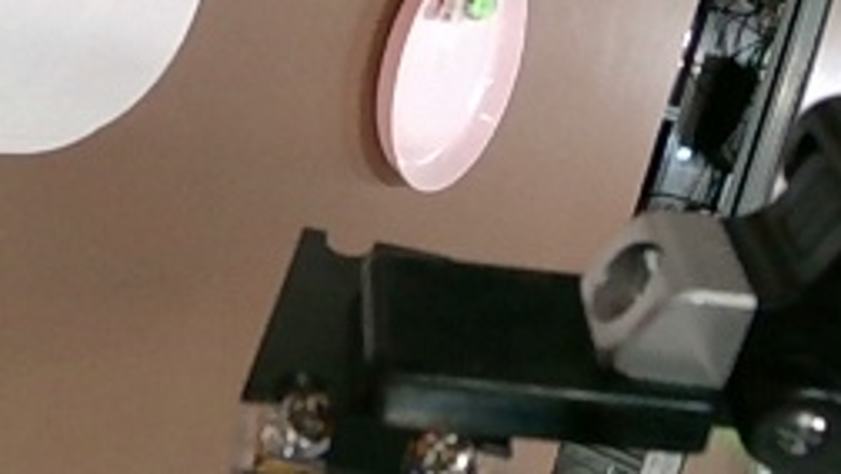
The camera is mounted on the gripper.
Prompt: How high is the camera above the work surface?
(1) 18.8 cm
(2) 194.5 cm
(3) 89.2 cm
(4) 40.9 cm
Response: 4

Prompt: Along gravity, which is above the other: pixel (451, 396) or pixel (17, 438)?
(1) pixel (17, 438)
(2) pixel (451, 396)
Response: 2

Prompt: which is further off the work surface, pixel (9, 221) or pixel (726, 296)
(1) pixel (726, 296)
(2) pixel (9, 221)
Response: 1

